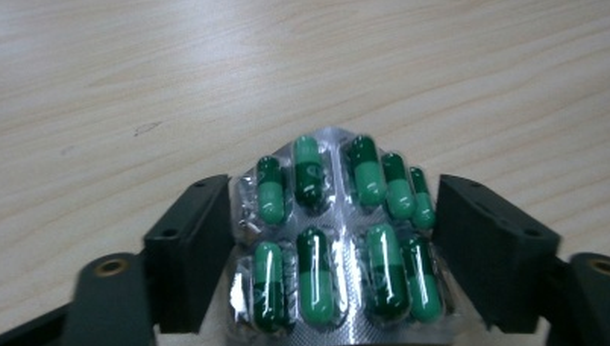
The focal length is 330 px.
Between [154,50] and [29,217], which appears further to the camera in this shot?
[154,50]

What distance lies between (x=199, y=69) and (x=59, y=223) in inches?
3.39

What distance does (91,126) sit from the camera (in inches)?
5.50

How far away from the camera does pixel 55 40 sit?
171 mm

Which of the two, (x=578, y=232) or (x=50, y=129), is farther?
(x=50, y=129)

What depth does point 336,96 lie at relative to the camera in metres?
0.143

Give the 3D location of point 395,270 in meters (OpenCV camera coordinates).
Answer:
(0.021, 0.022, 0.075)

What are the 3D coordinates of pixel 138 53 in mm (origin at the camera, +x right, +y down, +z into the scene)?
(-83, -59, 163)

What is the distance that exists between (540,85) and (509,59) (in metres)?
0.019

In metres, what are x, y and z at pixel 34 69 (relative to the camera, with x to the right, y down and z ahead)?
(-0.132, -0.051, 0.160)

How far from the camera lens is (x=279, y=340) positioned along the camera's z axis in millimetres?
75

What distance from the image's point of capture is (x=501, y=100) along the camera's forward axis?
0.139m

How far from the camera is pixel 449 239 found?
0.083 meters

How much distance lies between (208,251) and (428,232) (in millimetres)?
58

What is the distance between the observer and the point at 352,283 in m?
0.077

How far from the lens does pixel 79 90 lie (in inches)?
5.96

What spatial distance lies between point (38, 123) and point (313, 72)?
122mm

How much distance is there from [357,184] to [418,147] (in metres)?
0.052

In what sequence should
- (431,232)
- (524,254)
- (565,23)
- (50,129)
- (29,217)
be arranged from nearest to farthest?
(524,254) < (431,232) < (29,217) < (50,129) < (565,23)

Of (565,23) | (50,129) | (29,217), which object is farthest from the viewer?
(565,23)

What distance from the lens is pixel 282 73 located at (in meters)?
0.152

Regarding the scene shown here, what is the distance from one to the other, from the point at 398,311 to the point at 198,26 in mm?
166

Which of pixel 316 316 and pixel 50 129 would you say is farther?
pixel 50 129
